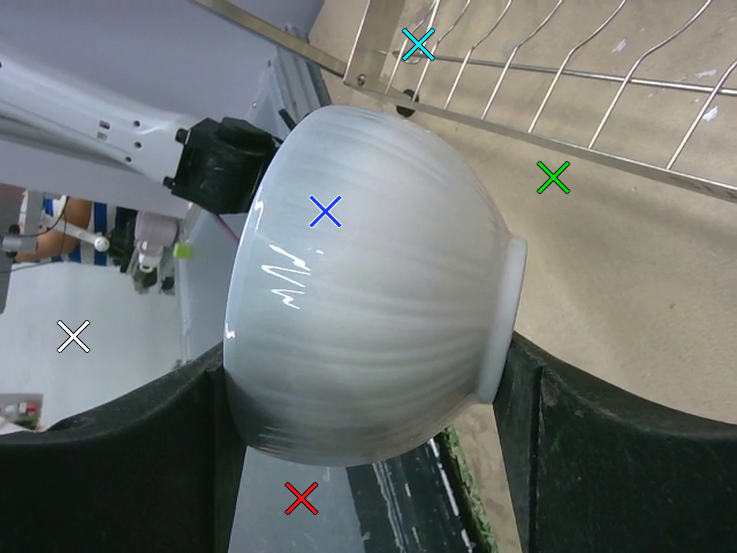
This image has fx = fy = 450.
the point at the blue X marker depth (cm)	10.3
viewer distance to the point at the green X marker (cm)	28.3
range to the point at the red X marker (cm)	45.8
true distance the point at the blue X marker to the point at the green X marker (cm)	22.4
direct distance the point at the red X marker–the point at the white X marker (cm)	254.1
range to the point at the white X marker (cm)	244.6
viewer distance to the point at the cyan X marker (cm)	41.3
